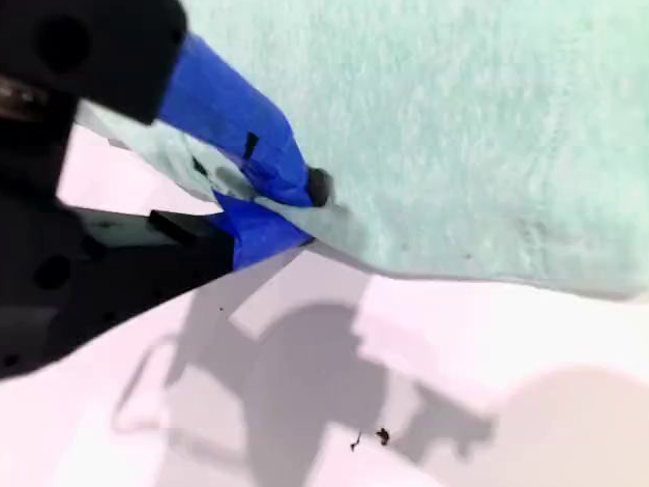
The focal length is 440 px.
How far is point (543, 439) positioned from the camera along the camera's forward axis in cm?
8.2

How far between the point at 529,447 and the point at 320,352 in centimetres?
5.1

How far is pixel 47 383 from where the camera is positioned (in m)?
0.174

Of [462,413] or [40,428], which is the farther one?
[40,428]

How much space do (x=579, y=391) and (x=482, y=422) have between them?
0.019 meters

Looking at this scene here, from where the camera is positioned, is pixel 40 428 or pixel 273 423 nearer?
pixel 273 423

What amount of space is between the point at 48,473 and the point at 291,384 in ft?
0.357

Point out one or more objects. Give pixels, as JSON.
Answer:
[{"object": "tshirt", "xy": [460, 133]}]

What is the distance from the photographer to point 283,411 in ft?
0.381

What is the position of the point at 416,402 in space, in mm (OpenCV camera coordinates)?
(20, 38, 97)

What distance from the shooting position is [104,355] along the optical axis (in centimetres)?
16.1

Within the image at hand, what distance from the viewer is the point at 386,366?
10.3cm

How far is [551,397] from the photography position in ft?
0.274

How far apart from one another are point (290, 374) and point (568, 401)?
65 mm

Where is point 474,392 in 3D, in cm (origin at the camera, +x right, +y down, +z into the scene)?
(3.1, 3.3, 9.0)

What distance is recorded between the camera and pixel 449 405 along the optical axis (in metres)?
0.093

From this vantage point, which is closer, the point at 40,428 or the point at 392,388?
the point at 392,388

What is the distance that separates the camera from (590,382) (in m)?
0.081
